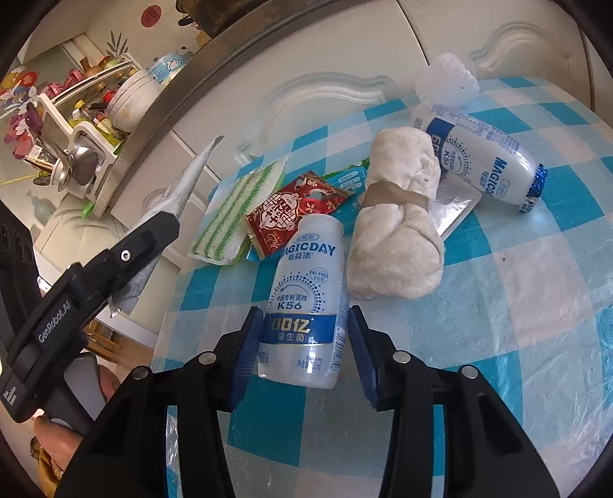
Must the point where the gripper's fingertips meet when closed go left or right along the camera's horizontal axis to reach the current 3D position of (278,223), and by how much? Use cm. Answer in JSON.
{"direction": "left", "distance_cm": 2.3}

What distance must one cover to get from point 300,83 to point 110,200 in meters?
0.558

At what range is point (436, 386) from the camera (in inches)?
2.43

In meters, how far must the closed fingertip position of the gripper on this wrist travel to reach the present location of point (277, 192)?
0.103

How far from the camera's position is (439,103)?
17.7 centimetres

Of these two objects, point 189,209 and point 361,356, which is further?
point 189,209

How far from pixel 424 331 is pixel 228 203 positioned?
23.3 centimetres

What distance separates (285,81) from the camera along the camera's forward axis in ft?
0.871

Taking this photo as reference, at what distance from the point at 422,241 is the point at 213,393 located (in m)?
0.100

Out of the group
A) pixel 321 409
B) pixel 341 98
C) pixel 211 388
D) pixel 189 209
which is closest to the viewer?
pixel 211 388

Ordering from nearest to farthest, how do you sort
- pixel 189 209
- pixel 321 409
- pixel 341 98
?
pixel 321 409 < pixel 341 98 < pixel 189 209

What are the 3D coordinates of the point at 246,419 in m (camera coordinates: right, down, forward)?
(-0.039, 0.106, 0.120)

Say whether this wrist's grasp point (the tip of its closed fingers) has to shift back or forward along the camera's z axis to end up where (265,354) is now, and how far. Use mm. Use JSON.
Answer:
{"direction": "back", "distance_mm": 30}

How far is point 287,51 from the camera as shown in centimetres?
22.8

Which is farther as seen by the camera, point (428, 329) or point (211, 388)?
point (428, 329)

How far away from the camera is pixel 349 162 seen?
22.1cm

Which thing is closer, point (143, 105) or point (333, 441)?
point (333, 441)

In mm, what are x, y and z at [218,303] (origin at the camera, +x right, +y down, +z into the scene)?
(-81, 45, 200)

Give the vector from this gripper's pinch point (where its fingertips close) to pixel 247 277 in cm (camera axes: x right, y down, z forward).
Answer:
(-5.4, -1.6, 7.0)

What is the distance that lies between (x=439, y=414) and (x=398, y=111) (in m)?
0.303

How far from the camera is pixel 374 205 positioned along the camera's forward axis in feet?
0.374

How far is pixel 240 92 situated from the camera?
28.0 cm

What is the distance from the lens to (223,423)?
0.125m

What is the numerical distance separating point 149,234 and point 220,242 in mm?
104

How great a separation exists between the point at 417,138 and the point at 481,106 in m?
0.183

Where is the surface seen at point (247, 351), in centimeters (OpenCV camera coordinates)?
(-2.4, 3.8, 8.5)

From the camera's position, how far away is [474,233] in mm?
116
